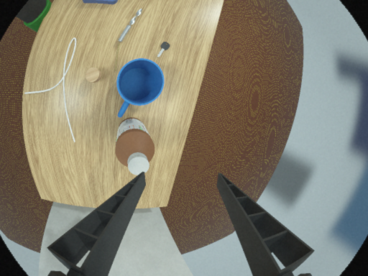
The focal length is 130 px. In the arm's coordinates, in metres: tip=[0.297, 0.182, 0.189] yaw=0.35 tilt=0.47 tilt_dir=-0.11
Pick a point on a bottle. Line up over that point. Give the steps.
Bottle: at (134, 145)
Spot straight below the gripper: (147, 127)
Offset right in the image ≈ -0.043 m
Offset up in the image ≈ 0.016 m (measured parallel to the ground, though from here the point appears below the landing spot)
Image right, in the arm's axes = (cos(yaw), sin(yaw)) = (cos(0.35), sin(0.35)) = (0.939, 0.343)
Image up, in the arm's axes = (-sin(yaw), cos(yaw)) = (-0.343, 0.939)
Move = offset right × image right + offset up × image up = -0.043 × (0.939, 0.343) + 0.016 × (-0.343, 0.939) = (-0.046, 0.000) m
Target = tip + move = (0.297, 0.182) + (-0.046, 0.000) = (0.251, 0.182) m
Distance to move = √((-0.046)² + 0.000²) = 0.046 m
Already lined up (within 0.02 m)? 0.046 ≥ 0.02, so no
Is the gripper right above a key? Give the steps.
Key: at (164, 47)
Spot straight below the gripper: (147, 127)
Offset right in the image ≈ 0.041 m
Offset up in the image ≈ 0.200 m
Image right, in the arm's axes = (cos(yaw), sin(yaw)) = (cos(0.35), sin(0.35)) = (0.939, 0.343)
Image up, in the arm's axes = (-sin(yaw), cos(yaw)) = (-0.343, 0.939)
Move = offset right × image right + offset up × image up = 0.041 × (0.939, 0.343) + 0.200 × (-0.343, 0.939) = (-0.030, 0.202) m
Target = tip + move = (0.297, 0.182) + (-0.030, 0.202) = (0.267, 0.384) m
Distance to move = √((-0.030)² + 0.202²) = 0.204 m
Lined up (within 0.02 m)? 0.204 ≥ 0.02, so no
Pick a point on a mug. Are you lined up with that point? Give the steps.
Mug: at (139, 82)
Spot straight below the gripper: (147, 127)
Offset right in the image ≈ -0.016 m
Offset up in the image ≈ 0.111 m
Image right, in the arm's axes = (cos(yaw), sin(yaw)) = (cos(0.35), sin(0.35)) = (0.939, 0.343)
Image up, in the arm's axes = (-sin(yaw), cos(yaw)) = (-0.343, 0.939)
Move = offset right × image right + offset up × image up = -0.016 × (0.939, 0.343) + 0.111 × (-0.343, 0.939) = (-0.053, 0.099) m
Target = tip + move = (0.297, 0.182) + (-0.053, 0.099) = (0.244, 0.281) m
Distance to move = √((-0.053)² + 0.099²) = 0.112 m
Lined up (within 0.02 m)? 0.112 ≥ 0.02, so no
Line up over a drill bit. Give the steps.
Drill bit: at (129, 26)
Spot straight below the gripper: (147, 127)
Offset right in the image ≈ -0.047 m
Offset up in the image ≈ 0.250 m
Image right, in the arm's axes = (cos(yaw), sin(yaw)) = (cos(0.35), sin(0.35)) = (0.939, 0.343)
Image up, in the arm's axes = (-sin(yaw), cos(yaw)) = (-0.343, 0.939)
Move = offset right × image right + offset up × image up = -0.047 × (0.939, 0.343) + 0.250 × (-0.343, 0.939) = (-0.130, 0.219) m
Target = tip + move = (0.297, 0.182) + (-0.130, 0.219) = (0.167, 0.401) m
Distance to move = √((-0.130)² + 0.219²) = 0.255 m
Already lined up (within 0.02 m)? 0.255 ≥ 0.02, so no
